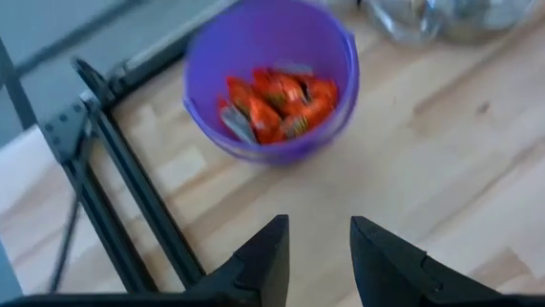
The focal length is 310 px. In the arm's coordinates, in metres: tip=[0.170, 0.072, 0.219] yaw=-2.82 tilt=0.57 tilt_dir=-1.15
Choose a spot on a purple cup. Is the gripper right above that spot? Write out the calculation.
Purple cup: pixel (271, 153)
Going straight down, the gripper lands at: (316, 240)
Error right in the picture ≈ -0.035 m
Error up in the picture ≈ 0.068 m
Picture right, in the arm's axes = (cos(yaw), sin(yaw)) = (cos(-2.82), sin(-2.82)) = (-0.949, -0.316)
Picture up, in the arm's axes = (-sin(yaw), cos(yaw)) = (0.316, -0.949)
Move = error right × picture right + error up × picture up = -0.035 × (-0.949, -0.316) + 0.068 × (0.316, -0.949) = (0.055, -0.053) m
Target = tip + move = (0.170, 0.072) + (0.055, -0.053) = (0.225, 0.019) m
Distance to move = √(0.055² + (-0.053)²) = 0.076 m
Lined up (within 0.02 m)? 0.076 ≥ 0.02, so no
